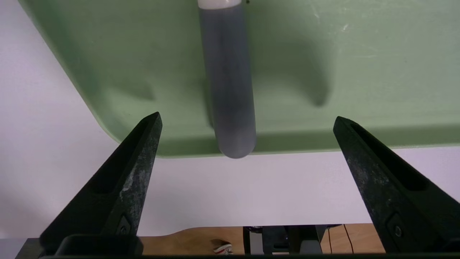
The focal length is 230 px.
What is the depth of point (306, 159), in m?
0.173
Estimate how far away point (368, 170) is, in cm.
9.4
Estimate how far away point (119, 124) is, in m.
0.143
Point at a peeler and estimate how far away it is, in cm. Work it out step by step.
Pixel: (228, 82)
Edges: (207, 80), (251, 75)
Apparent span = sqrt((251 - 207)^2 + (80 - 75)^2) = 44 px
Real span: about 2.1 cm
Distance = focal length * real span / apparent span = 230 * 2.1 / 44 = 11.0 cm
